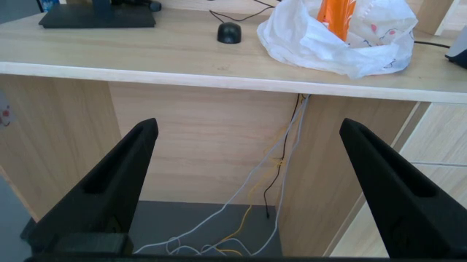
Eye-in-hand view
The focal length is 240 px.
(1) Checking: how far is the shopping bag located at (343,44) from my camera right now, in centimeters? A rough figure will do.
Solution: 32
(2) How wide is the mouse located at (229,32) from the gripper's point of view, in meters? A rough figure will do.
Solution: 0.05
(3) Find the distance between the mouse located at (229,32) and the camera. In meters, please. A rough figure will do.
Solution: 0.49
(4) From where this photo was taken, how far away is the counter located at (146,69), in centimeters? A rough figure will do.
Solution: 38
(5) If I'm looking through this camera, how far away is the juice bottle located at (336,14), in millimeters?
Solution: 444
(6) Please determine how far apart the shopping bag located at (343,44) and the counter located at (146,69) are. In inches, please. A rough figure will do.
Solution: 12
